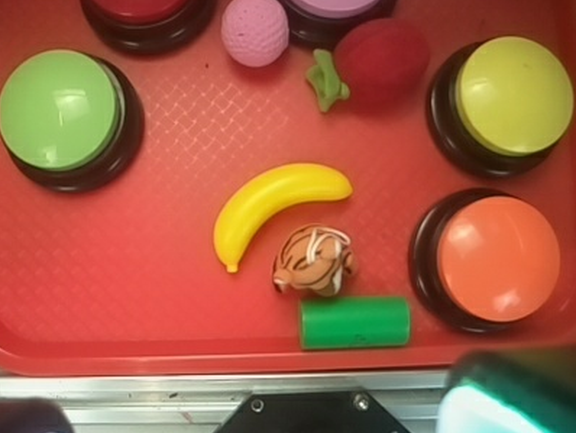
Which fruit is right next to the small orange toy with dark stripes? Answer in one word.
Banana

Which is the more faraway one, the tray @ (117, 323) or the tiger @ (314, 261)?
the tray

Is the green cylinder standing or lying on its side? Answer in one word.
Lying

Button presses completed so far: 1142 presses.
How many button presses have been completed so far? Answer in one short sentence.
1142 presses have been completed so far.

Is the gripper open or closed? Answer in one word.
Open

